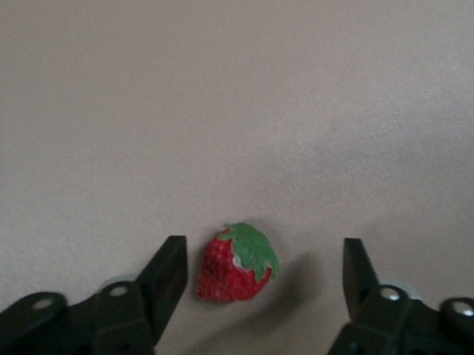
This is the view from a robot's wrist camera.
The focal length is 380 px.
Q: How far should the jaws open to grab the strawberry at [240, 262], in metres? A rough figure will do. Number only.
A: 0.03
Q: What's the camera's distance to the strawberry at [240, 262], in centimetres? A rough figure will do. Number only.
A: 15
